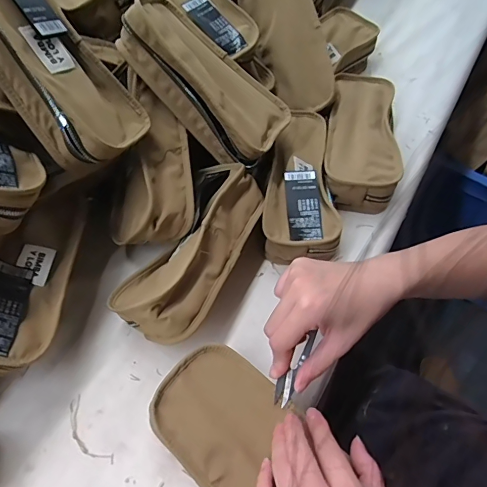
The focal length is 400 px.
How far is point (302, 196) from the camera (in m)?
0.442
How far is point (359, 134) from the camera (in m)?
0.484
